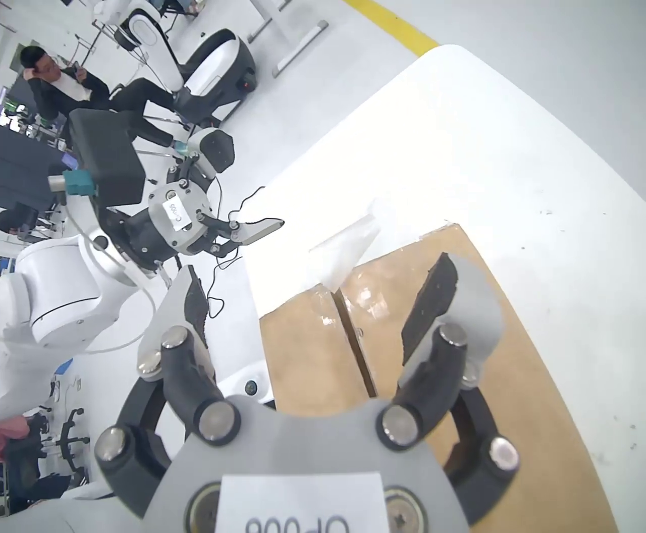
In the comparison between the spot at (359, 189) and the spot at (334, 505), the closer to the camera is the spot at (334, 505).
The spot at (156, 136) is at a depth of 184.4cm.
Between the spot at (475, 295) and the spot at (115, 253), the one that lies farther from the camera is the spot at (115, 253).
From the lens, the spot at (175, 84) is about 167.4cm away.
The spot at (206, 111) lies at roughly 176.0cm from the camera.
